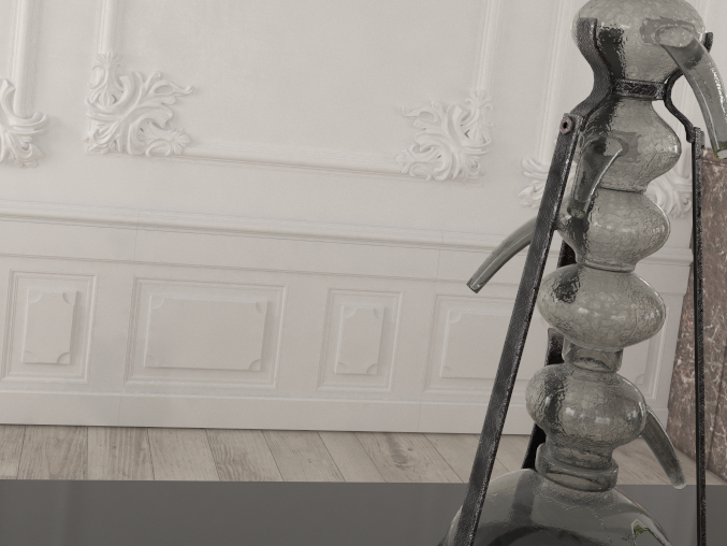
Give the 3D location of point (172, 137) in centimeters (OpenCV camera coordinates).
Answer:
(-68, -48, 333)

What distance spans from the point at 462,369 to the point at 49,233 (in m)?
1.68

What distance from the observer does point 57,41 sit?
3.17 metres

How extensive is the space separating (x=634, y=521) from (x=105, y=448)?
279cm

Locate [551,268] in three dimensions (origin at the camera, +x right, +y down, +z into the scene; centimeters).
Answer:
(75, -2, 388)

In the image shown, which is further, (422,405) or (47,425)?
(422,405)

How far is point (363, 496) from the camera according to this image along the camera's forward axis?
1242 millimetres

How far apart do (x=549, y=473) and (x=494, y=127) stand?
296 centimetres

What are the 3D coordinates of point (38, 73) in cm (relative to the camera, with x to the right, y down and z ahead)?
(-113, -68, 318)

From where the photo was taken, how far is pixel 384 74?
139 inches

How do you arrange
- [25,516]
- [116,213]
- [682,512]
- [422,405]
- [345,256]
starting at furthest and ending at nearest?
[422,405]
[345,256]
[116,213]
[682,512]
[25,516]

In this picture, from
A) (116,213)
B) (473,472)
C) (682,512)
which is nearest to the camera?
(473,472)

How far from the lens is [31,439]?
3357mm

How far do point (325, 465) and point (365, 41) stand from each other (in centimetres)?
154

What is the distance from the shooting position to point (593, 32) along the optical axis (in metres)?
0.75

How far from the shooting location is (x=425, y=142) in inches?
142

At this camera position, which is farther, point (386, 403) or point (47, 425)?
point (386, 403)

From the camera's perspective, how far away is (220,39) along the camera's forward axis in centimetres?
332

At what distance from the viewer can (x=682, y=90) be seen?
12.7ft

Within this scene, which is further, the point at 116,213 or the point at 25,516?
the point at 116,213

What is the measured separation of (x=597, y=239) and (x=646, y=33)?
17 cm

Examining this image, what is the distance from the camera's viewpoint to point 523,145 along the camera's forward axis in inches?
148

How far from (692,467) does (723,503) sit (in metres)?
2.74
